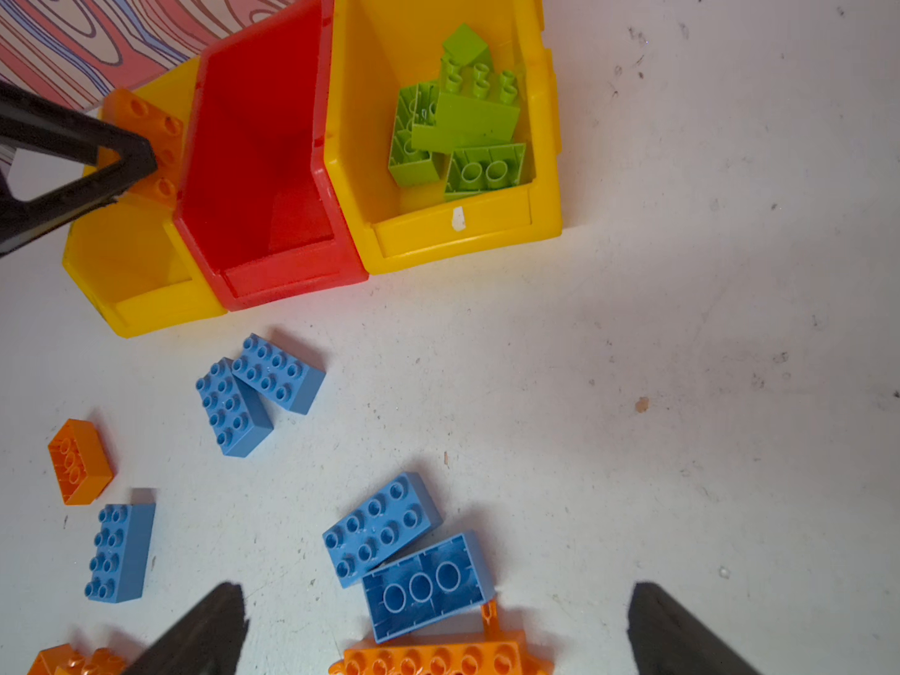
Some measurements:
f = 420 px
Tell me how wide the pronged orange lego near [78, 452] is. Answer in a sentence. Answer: The pronged orange lego near [78, 452] is roughly 1.8 inches across.
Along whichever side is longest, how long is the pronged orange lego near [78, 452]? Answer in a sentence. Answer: Physically, the pronged orange lego near [78, 452] is about 2.7 inches in length.
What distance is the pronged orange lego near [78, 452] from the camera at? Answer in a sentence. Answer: The range from the camera to the pronged orange lego near [78, 452] is 13.7 inches.
